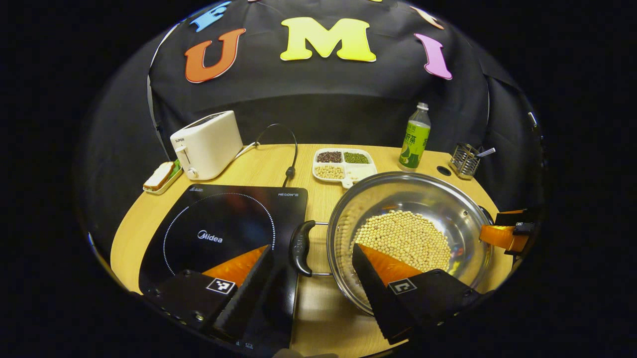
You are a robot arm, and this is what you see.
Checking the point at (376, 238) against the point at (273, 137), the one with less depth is the point at (376, 238).
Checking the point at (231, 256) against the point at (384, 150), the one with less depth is the point at (231, 256).
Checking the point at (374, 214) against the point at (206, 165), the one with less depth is the point at (374, 214).
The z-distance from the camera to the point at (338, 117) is 552 mm.
